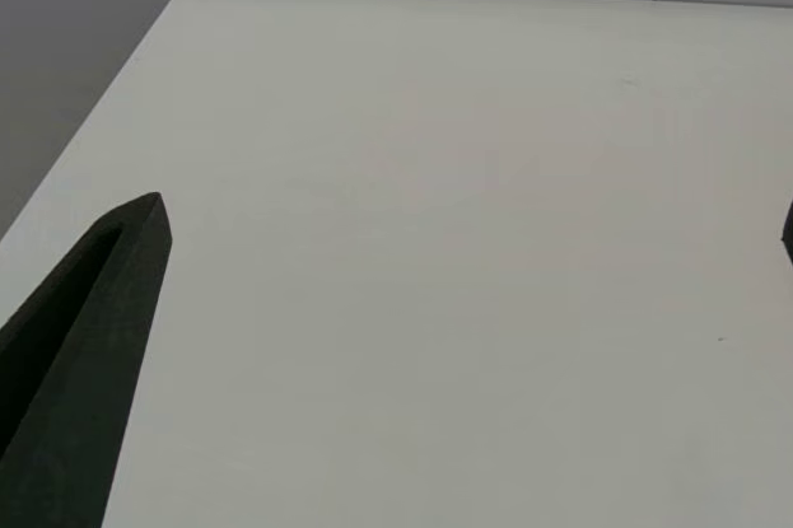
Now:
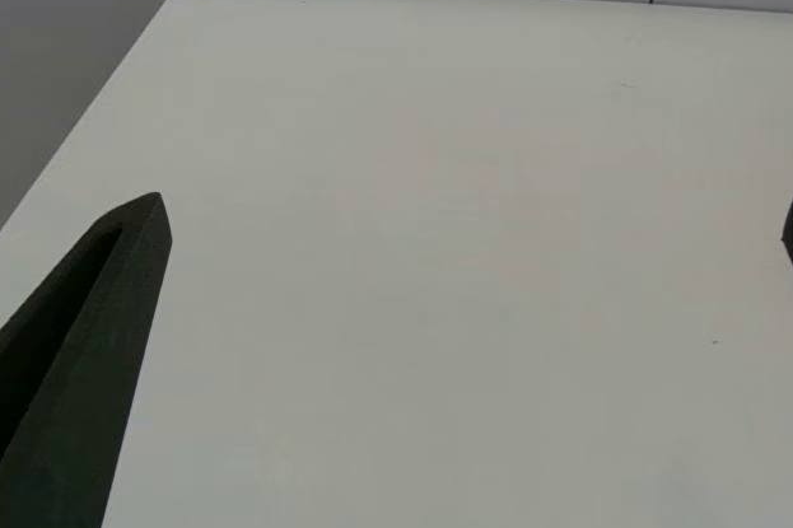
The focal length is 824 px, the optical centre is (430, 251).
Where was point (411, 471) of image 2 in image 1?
[415, 471]
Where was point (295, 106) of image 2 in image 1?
[298, 106]
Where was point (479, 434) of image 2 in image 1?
[482, 433]
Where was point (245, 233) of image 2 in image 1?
[247, 234]
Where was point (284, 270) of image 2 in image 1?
[287, 270]
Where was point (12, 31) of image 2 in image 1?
[16, 34]
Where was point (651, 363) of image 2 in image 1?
[655, 360]
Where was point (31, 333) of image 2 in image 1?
on the gripper
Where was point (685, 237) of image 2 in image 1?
[689, 234]
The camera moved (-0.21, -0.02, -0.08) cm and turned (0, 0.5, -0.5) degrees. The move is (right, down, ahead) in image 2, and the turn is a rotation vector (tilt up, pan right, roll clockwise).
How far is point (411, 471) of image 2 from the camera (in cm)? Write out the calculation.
Match in image 1: (415, 471)
Lens distortion: small
Without the rotation = (415, 471) rotated by (0, -0.5, 0.5) degrees = (406, 471)
Disparity in x = 406 − 411 = -5 px, too small to triangulate
Depth by eye ≈ 30.7 cm
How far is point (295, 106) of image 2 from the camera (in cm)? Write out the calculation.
Match in image 1: (298, 106)
Lens distortion: small
Without the rotation = (298, 106) rotated by (0, -0.5, 0.5) degrees = (292, 105)
Disparity in x = 292 − 295 = -3 px, too small to triangulate
Depth by eye ≈ 49.9 cm
